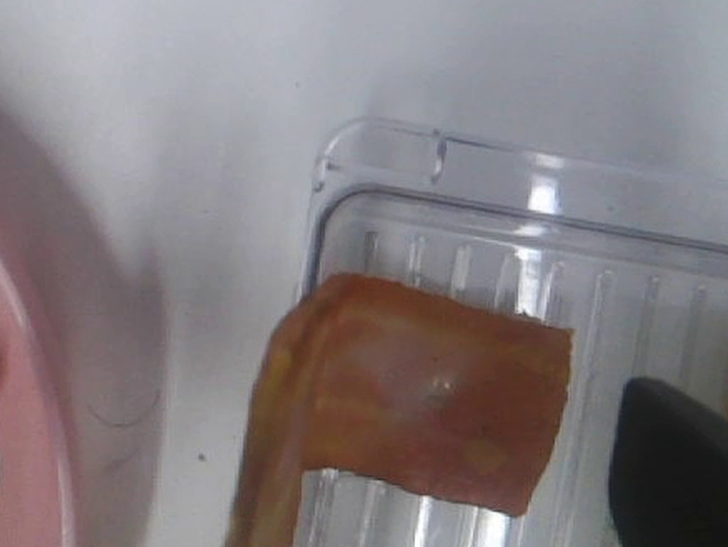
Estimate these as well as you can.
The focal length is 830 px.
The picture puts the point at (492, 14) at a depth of 18.2 cm.
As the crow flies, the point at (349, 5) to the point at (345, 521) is 11.3 cm.
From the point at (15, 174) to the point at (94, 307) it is 3.3 cm.
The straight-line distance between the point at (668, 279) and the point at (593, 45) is 5.5 cm.
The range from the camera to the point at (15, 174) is 17.2 cm.
